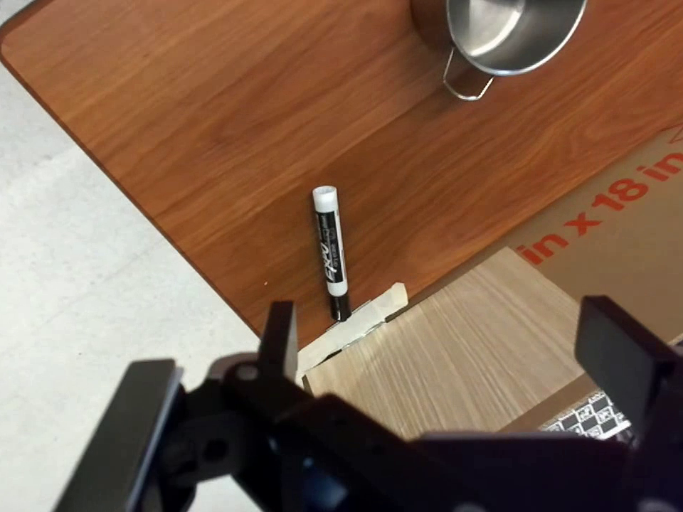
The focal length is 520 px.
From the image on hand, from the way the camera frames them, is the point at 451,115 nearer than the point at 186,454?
No

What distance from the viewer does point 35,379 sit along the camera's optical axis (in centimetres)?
126.0

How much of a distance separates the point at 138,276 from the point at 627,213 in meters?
1.05

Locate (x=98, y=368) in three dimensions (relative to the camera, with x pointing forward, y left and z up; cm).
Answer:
(129.0, 59.6, -27.7)

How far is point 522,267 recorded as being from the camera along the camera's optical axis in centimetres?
42.7

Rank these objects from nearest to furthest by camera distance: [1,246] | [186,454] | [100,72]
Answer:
[186,454] < [100,72] < [1,246]

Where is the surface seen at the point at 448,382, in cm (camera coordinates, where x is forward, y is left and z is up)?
(39.6, -8.1, -9.7)

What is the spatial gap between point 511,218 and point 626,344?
1.100 ft

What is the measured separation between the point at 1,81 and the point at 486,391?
1.01m

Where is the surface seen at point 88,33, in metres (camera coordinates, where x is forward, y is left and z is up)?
(0.333, 0.160, 0.141)

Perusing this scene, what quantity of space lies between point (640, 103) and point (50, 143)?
3.303ft

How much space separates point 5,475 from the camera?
1.36 m

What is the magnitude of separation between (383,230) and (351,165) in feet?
0.21

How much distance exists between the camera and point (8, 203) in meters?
1.05

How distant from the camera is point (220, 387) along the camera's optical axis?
113 mm

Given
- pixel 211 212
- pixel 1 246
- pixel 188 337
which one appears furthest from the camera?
pixel 188 337

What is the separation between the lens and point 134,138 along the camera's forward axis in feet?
1.20

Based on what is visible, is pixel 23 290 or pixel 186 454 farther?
pixel 23 290

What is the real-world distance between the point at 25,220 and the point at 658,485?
1.23m

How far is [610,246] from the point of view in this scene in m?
0.39

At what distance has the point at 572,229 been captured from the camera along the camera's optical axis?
16.76 inches

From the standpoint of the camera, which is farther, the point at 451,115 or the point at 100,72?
the point at 451,115

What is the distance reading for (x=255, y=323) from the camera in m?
0.45
